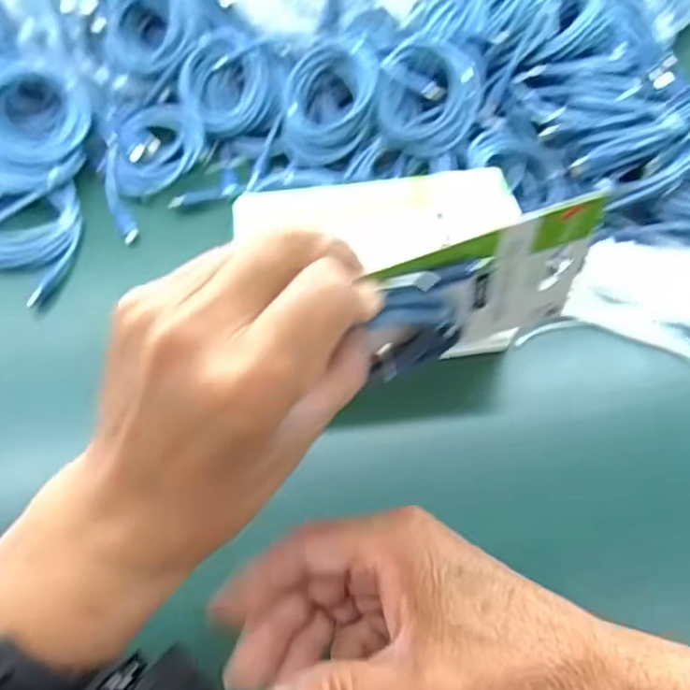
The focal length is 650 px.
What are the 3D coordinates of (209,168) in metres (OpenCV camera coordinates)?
(-0.118, -0.154, 0.565)

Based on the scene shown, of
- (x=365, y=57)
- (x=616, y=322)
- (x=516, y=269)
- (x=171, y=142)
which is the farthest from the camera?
(x=171, y=142)

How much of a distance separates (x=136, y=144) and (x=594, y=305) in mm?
393

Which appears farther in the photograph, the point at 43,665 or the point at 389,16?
the point at 389,16

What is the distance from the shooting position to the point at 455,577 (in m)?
0.236

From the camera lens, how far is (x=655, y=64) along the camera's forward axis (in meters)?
0.511

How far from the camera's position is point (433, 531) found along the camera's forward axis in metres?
0.248

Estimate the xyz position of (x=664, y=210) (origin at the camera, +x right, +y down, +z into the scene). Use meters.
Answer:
(0.234, -0.098, 0.473)

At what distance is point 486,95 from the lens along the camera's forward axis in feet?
1.719

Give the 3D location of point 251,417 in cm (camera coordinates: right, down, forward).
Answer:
(-2.7, 2.1, 19.0)

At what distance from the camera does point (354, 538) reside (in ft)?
0.819

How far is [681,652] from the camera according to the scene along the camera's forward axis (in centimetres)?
23.4

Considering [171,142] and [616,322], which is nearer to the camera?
[616,322]

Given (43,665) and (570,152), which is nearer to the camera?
(43,665)

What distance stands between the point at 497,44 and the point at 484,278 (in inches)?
12.39

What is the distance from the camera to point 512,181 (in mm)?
518

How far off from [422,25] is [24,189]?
35.0 cm

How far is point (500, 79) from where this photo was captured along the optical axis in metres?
0.522

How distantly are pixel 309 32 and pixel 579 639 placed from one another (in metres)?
0.518

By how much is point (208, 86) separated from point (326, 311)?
45.0 centimetres

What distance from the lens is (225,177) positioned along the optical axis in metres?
0.549

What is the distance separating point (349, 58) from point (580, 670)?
1.505ft

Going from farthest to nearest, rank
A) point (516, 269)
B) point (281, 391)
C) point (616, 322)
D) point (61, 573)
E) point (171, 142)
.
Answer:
point (171, 142) > point (616, 322) > point (516, 269) > point (61, 573) > point (281, 391)
